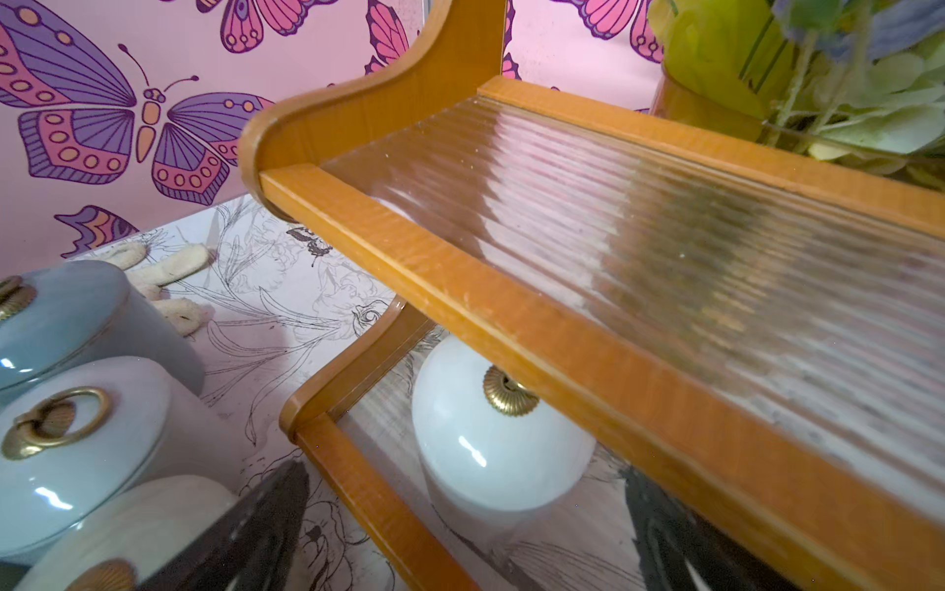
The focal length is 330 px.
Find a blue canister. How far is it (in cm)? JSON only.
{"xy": [77, 316], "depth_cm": 16.6}
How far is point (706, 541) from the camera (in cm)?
6.5
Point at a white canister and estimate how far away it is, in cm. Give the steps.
Position in the image: (503, 452)
Edges: (412, 403), (550, 503)
Apparent span = √((550 − 412)² + (503 − 403)²) = 170 px
Actual span ≈ 6.0 cm
Distance from the camera = focal length × actual span / apparent span = 330 × 6.0 / 170 = 11.6 cm
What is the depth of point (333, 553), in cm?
17.7
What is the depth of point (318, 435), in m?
0.19
